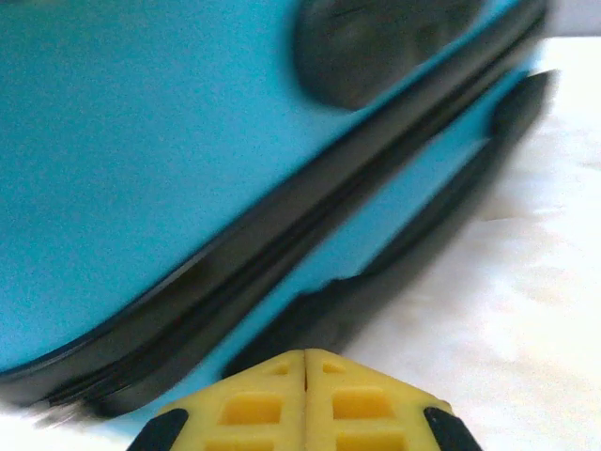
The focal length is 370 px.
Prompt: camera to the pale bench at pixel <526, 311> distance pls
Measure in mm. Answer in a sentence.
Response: The camera is separated from the pale bench at pixel <526, 311> by 187 mm.

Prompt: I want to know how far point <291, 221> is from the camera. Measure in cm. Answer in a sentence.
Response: In camera coordinates, point <291, 221> has a depth of 10.8 cm.

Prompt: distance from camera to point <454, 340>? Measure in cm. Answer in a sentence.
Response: The camera sees point <454, 340> at a depth of 18.7 cm.

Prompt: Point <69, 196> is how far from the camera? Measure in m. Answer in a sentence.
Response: The estimated depth of point <69, 196> from the camera is 0.068 m.

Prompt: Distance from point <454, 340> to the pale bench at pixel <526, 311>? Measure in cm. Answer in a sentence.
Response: The pale bench at pixel <526, 311> and point <454, 340> sit about 4.0 cm from each other.

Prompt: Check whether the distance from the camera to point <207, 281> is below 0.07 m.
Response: no

